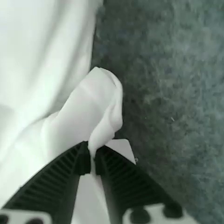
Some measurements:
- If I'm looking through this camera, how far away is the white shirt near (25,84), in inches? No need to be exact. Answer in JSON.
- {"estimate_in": 6}
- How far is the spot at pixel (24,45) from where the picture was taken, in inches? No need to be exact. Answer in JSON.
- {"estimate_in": 6}
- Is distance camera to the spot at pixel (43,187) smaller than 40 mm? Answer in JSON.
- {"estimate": false}
